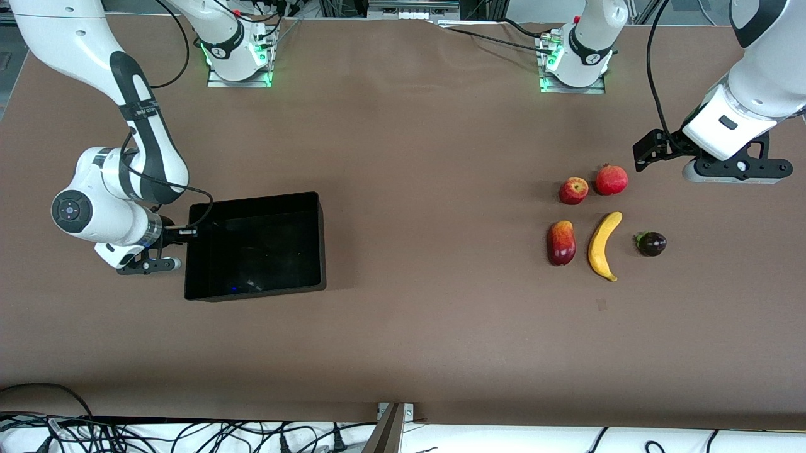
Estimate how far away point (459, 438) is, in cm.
95.2
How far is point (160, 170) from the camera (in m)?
0.717
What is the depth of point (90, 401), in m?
0.968
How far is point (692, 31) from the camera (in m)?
1.331
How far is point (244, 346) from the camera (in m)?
1.011
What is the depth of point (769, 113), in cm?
47.0
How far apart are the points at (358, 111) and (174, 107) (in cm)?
55.6
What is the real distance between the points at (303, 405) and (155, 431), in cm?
34.7
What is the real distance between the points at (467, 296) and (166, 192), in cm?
70.9
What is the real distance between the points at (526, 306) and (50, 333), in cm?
119.0
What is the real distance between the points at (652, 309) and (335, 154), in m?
0.940
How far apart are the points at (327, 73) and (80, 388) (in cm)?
105.6
